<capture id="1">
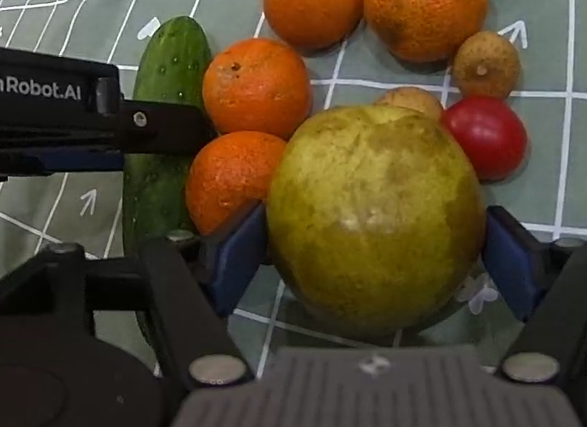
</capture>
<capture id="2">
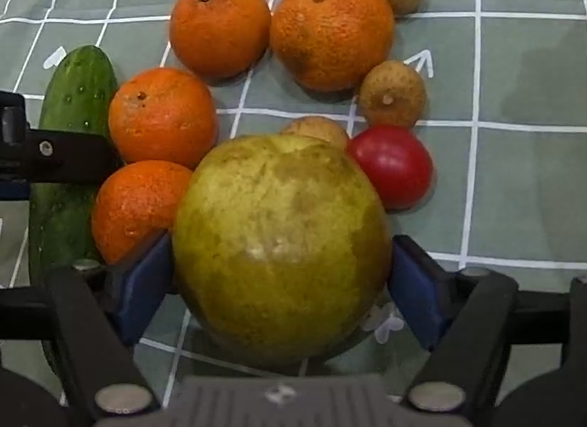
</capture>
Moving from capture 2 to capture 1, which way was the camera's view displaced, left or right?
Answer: left
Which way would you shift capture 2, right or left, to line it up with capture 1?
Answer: right
